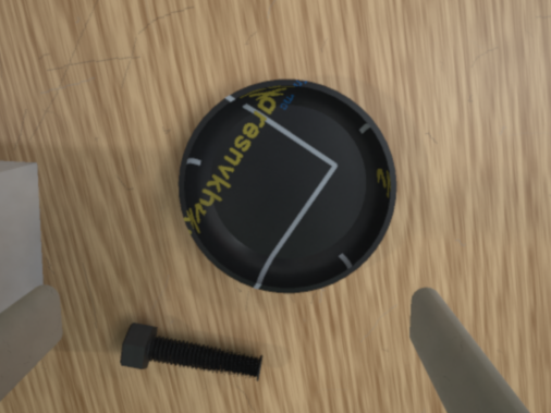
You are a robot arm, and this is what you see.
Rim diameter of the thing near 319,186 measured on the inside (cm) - 7 cm
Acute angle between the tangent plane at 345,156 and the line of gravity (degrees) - 90°
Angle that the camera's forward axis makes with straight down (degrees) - 14°
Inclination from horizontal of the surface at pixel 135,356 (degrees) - 0°
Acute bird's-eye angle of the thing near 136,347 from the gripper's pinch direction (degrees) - 10°
